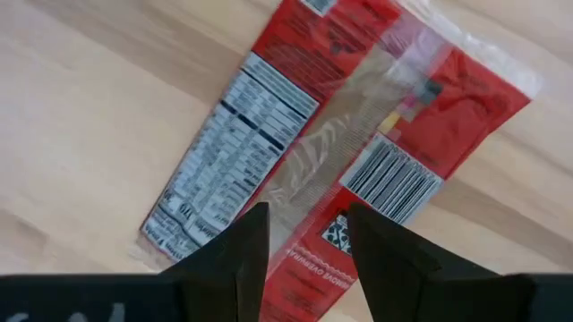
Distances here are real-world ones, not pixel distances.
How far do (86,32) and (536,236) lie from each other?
23.7 centimetres

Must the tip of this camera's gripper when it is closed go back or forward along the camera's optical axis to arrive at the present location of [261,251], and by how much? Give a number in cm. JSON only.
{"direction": "back", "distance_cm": 2.4}

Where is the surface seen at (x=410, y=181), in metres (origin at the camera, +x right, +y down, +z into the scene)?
(0.060, 0.009, 0.136)

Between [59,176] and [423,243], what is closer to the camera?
[423,243]

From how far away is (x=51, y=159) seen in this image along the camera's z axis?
150 mm

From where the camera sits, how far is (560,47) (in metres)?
0.12

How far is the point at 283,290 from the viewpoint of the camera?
15.0cm

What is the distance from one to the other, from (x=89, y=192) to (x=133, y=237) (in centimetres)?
3.3

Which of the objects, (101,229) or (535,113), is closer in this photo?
(535,113)

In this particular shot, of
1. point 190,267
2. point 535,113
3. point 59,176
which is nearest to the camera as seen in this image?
point 190,267

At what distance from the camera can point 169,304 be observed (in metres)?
0.03

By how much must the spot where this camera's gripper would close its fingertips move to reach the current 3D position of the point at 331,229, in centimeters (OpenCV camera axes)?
(1.3, 1.5, 3.4)

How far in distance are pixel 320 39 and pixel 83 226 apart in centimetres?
15.5

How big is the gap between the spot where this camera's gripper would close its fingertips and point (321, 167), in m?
0.03

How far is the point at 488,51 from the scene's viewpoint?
0.410 feet

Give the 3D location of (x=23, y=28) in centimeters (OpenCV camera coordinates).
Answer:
(-12.5, -6.5, 13.8)

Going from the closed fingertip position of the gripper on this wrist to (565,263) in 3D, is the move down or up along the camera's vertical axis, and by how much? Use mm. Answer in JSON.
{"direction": "down", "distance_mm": 31}

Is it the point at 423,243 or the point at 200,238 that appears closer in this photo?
the point at 423,243

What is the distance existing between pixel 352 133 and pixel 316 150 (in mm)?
18

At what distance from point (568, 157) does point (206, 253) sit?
0.16 metres

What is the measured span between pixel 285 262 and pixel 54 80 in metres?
0.15

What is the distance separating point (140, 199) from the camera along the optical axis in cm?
14.9

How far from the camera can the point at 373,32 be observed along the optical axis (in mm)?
126

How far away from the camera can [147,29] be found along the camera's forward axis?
0.438 feet

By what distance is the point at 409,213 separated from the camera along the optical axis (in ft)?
0.46

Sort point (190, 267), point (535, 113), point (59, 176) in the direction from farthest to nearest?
point (59, 176), point (535, 113), point (190, 267)

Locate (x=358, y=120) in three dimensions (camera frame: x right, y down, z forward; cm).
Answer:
(3.4, -1.9, 13.4)
